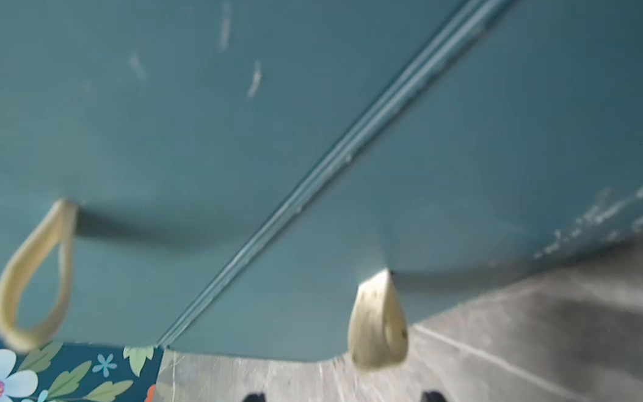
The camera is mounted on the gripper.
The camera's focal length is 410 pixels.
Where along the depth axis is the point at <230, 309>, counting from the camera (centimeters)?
About 12.8cm.

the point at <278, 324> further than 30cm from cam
No.

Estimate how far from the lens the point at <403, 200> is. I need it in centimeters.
8.1cm.

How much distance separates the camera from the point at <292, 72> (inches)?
The camera is 2.1in from the point at <292, 72>.

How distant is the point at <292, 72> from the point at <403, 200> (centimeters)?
Around 3.8cm, point to point.

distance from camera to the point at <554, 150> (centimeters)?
That's 7.0cm.

